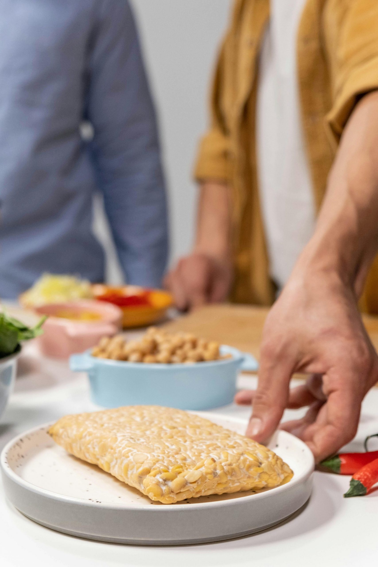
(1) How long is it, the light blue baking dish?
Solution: 15.8 centimetres.
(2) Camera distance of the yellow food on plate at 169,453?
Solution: Roughly 65.4 centimetres from the viewpoint.
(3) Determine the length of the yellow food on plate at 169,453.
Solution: Maybe 16.7 centimetres.
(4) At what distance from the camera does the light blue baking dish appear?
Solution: Looks like 82.3 centimetres.
